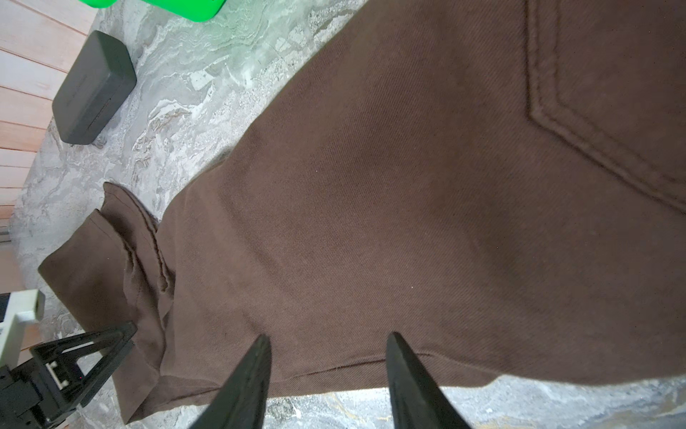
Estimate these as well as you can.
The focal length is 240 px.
(1) Compared with the spot at column 505, row 124, is the spot at column 140, row 30 closer to the camera?
Solution: No.
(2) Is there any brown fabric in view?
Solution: Yes, there is a large piece of brown fabric.
(3) please estimate depth for the point at column 208, row 84
In inches, please.
Solution: 10.4
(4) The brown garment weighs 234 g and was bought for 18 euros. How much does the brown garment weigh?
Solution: The brown garment weighs 234 g.
(5) Depth comparison between the spot at column 72, row 251 and the spot at column 168, row 167: which is farther?
Solution: spot at column 72, row 251
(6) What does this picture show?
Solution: A brown garment with a stitched pocket lies on a grey and white marbled surface, with black gripper fingers at the bottom, another gripper at the left, and a dark grey block and a bright green object near the top left.
